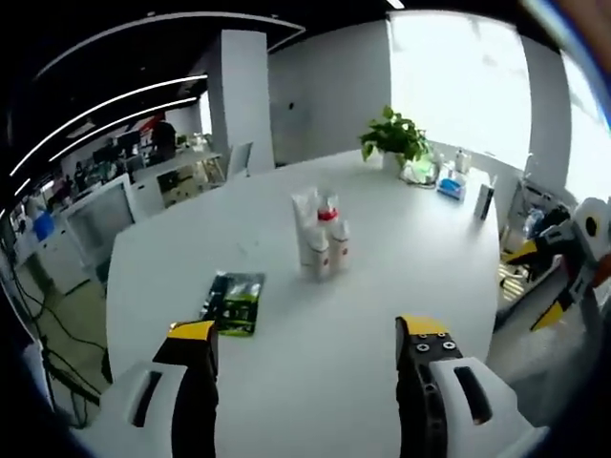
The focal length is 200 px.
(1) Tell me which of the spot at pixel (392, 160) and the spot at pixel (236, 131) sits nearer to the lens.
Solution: The spot at pixel (392, 160).
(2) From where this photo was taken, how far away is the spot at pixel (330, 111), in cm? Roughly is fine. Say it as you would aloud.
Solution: Two hundred fifty-eight centimetres.
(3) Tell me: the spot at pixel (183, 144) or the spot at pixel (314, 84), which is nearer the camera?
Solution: The spot at pixel (314, 84).
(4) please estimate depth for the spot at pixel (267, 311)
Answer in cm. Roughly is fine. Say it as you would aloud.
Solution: Thirty-four centimetres.
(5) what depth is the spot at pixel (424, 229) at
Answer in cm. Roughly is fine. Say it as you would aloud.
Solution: Fifty-four centimetres.
